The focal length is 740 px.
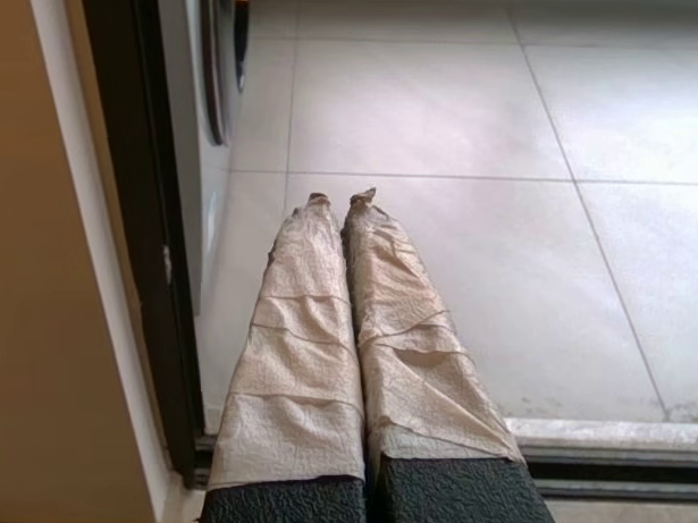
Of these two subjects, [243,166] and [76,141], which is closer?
[76,141]

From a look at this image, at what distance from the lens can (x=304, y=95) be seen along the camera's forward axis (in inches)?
68.72

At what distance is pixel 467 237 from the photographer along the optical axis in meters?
1.434

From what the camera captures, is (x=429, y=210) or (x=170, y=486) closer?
(x=170, y=486)

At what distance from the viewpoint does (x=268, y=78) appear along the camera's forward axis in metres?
1.787

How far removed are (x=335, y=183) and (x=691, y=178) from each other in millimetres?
734

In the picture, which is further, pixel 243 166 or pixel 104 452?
pixel 243 166

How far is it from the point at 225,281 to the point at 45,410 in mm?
629

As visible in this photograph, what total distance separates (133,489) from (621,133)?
1323 millimetres

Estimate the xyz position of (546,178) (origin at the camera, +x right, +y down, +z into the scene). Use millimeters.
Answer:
(398, -169, 1568)

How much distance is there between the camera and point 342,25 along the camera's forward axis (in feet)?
6.478

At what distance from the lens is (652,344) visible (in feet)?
4.204

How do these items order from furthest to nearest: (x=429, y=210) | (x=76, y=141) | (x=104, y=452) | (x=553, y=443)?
(x=429, y=210), (x=553, y=443), (x=104, y=452), (x=76, y=141)

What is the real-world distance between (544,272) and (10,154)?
1069 millimetres

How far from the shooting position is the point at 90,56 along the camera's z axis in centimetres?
52.4

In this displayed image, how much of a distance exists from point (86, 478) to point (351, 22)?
1499 mm

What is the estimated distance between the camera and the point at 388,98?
68.90 inches

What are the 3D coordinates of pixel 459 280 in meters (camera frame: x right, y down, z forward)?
(0.192, 0.035, 1.355)

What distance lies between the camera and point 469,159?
160.4 centimetres

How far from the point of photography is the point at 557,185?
1.559m

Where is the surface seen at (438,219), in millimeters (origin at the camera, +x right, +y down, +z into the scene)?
(169, -81, 1466)

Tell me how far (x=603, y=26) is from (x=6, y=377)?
1820 millimetres

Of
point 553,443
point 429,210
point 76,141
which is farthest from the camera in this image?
point 429,210
